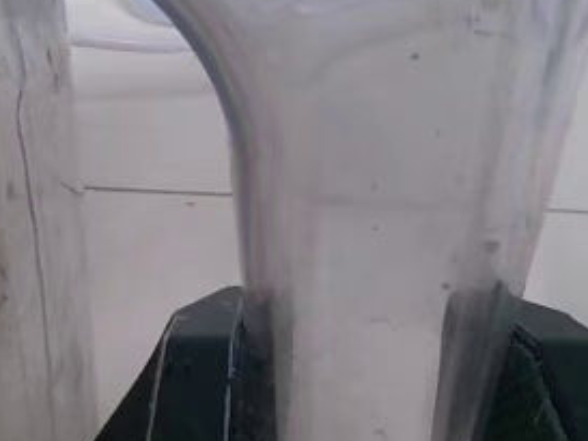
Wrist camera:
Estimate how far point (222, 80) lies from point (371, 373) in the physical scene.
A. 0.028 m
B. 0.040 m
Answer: A.
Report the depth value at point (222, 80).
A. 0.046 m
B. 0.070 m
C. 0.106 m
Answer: B.
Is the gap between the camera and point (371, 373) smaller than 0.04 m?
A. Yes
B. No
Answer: B.
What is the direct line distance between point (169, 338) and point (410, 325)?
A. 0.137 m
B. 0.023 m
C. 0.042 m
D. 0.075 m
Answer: B.
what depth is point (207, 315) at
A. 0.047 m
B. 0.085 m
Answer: B.
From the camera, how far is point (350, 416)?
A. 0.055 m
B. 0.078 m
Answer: B.
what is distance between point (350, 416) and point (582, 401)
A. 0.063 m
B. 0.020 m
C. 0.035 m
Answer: B.
